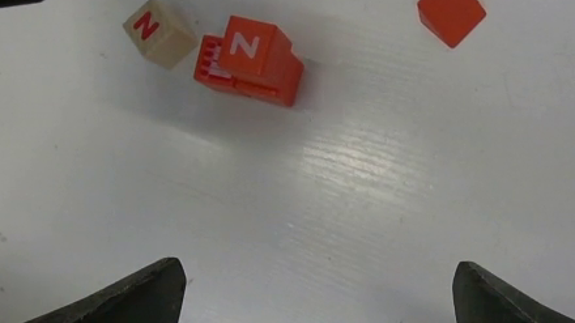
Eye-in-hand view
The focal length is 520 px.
Q1. If the tan cube seen at (160, 33) were knocked directly away from the red block seen at (450, 8), would it slide toward the right or left edge of the picture?
A1. left

Q2. If a laser dot intended for the red block seen at (450, 8) fell on the tan cube seen at (160, 33), would the dot be off to the right or left of where it should be?
A2. left

